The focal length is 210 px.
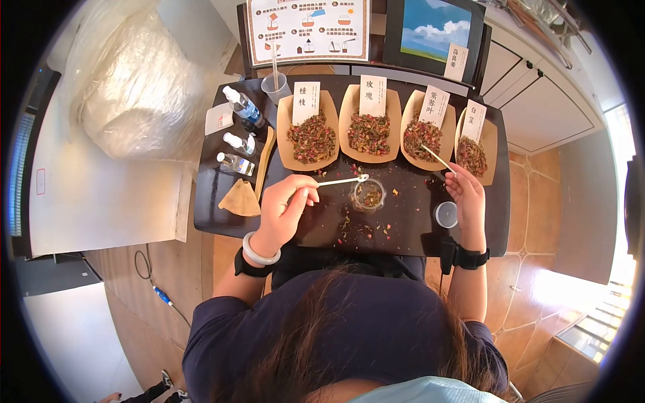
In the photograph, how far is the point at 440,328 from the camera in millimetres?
174

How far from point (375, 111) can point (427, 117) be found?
0.118 m

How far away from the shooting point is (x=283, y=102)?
386mm

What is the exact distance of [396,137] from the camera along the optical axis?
37.5cm

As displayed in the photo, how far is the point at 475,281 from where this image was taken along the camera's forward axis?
0.898 feet

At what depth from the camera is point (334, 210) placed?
20.69 inches

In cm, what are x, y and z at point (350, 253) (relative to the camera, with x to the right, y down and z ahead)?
(4.7, 9.1, 40.3)

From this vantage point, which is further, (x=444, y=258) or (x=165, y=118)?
(x=165, y=118)

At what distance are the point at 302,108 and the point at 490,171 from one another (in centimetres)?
44.3

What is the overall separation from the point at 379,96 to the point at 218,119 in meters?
0.384

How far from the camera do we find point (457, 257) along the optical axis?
0.319 metres

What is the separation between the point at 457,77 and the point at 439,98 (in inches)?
5.05

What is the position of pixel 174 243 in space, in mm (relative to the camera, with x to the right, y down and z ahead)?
(-1077, 256, 1150)

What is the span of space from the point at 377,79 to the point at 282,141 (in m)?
0.241

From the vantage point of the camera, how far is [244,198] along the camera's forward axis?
16.24 inches

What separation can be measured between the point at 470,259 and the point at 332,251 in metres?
0.271

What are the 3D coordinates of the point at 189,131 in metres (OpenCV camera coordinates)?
(-0.440, -0.246, 0.523)

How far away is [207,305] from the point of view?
10.29 inches

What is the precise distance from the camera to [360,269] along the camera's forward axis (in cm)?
40.3
